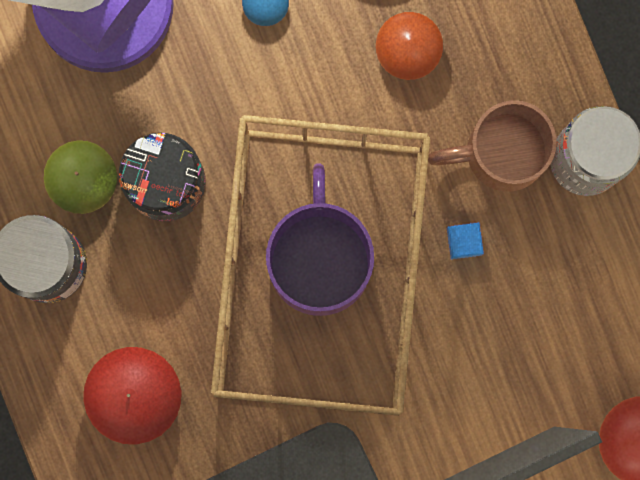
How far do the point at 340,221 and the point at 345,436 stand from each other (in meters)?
0.181

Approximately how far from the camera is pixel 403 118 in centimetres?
214.4

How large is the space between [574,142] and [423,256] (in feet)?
0.655

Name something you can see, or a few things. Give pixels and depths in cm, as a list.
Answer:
- cube (465, 241): 211.1 cm

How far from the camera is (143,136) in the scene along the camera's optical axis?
206.4 cm

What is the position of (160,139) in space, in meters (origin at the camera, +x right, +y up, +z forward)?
(-0.129, 0.081, 2.044)

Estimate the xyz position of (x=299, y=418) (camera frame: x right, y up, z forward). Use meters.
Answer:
(-0.017, -0.150, 2.128)

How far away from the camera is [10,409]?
212.9 cm

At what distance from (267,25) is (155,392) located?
0.325 m

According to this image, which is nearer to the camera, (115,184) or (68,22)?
(68,22)

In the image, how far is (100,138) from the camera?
214.3cm

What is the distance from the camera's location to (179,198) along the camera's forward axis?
6.697 ft

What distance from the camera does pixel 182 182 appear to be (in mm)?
2042

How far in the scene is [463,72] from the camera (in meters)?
2.147

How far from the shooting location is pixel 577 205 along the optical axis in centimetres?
214.0

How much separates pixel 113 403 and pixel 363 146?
0.304 m
